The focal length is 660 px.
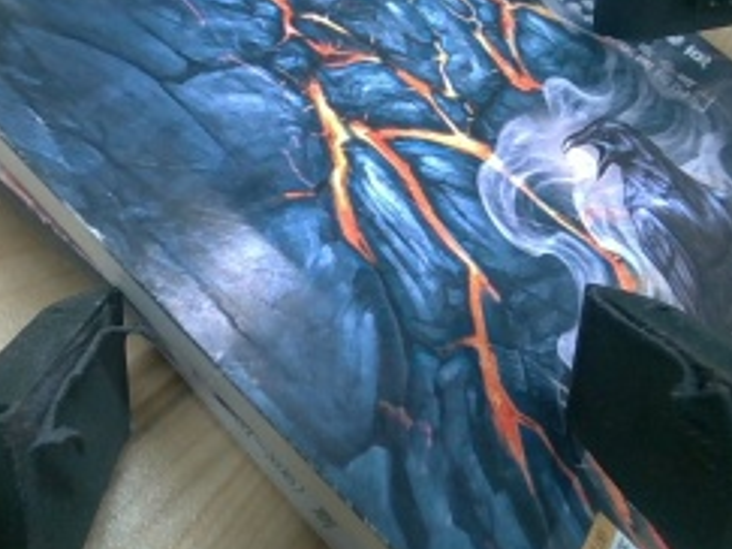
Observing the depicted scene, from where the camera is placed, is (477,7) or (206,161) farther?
(477,7)

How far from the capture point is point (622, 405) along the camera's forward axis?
8.7 cm

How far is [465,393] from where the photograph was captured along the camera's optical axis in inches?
3.81

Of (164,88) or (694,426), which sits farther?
(164,88)

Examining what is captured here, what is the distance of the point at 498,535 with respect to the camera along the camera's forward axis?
88mm

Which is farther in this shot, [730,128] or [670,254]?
[730,128]

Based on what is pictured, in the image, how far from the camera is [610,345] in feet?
0.295

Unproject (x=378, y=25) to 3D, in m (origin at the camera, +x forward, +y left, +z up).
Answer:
(0.140, -0.002, 0.052)

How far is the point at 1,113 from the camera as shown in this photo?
0.087m

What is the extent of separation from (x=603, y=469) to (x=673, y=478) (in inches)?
0.55

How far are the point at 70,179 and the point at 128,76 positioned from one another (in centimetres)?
2.2

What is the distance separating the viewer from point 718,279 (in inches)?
5.55

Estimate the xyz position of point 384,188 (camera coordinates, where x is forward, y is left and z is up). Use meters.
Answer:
(0.110, -0.003, 0.014)

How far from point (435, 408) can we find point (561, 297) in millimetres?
34

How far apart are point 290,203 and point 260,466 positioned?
0.046 m

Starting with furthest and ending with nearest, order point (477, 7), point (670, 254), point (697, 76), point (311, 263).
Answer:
1. point (697, 76)
2. point (477, 7)
3. point (670, 254)
4. point (311, 263)

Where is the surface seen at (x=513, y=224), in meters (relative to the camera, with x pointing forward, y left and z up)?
(0.121, -0.026, 0.009)

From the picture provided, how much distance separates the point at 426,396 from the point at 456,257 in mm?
26

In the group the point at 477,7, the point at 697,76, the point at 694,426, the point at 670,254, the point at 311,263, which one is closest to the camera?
the point at 694,426

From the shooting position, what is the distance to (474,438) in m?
0.094

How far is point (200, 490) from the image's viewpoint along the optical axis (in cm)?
10.9

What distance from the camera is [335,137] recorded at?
4.42 inches

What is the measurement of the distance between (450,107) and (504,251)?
0.037m
